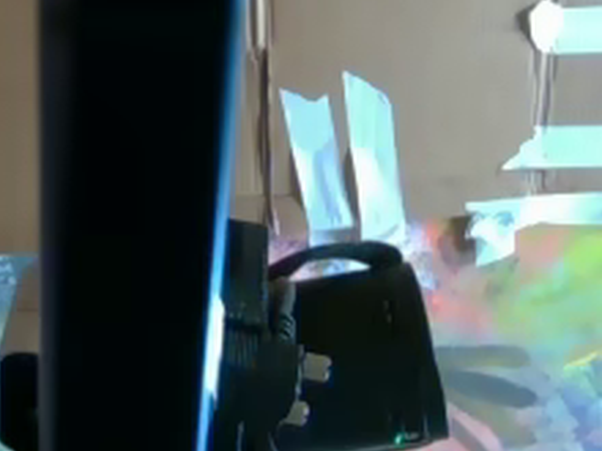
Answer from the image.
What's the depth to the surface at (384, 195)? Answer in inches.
42.0 inches

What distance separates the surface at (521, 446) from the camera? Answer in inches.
50.5 inches

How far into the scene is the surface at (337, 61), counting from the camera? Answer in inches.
38.8 inches

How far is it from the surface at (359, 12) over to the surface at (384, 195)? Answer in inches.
8.5 inches

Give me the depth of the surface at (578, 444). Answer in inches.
51.0 inches

